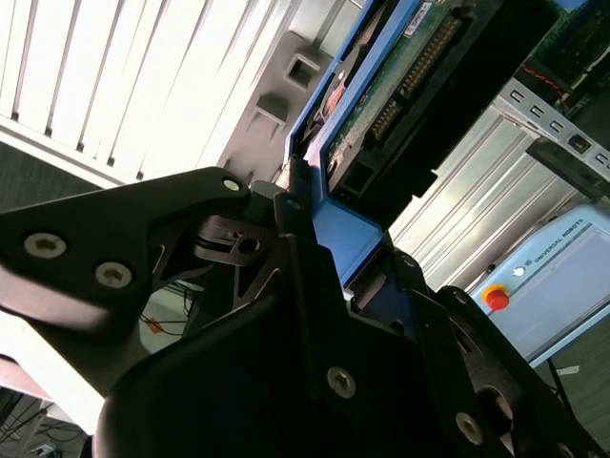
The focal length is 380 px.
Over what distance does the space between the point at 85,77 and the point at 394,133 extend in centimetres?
44.9

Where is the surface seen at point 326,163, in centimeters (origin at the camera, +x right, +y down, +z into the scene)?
(0.9, -2.5, 15.1)

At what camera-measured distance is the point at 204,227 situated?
103mm

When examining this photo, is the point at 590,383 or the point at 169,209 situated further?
the point at 590,383

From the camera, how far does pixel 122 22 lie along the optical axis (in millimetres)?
406

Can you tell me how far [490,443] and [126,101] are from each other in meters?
0.494

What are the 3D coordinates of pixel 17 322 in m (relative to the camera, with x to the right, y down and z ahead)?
(-0.050, 0.017, 0.065)

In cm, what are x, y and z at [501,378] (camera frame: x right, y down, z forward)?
(5.3, 4.0, 9.9)

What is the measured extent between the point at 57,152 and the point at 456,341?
0.543m

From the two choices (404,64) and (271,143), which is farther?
(271,143)

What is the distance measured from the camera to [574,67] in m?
0.360

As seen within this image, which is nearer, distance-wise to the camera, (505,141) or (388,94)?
(388,94)

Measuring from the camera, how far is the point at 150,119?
18.22 inches

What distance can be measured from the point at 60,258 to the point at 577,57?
1.512ft

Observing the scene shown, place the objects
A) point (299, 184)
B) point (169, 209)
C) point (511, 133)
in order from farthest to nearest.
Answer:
point (511, 133)
point (299, 184)
point (169, 209)

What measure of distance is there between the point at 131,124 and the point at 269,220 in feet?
1.405

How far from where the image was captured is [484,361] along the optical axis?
0.104 meters

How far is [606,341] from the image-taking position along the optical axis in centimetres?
188.5

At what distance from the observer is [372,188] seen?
0.420 feet

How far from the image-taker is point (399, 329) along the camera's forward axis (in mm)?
102

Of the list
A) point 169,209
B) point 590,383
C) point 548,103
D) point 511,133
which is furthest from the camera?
point 590,383

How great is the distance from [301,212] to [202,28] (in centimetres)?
37.9

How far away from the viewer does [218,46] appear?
419 mm
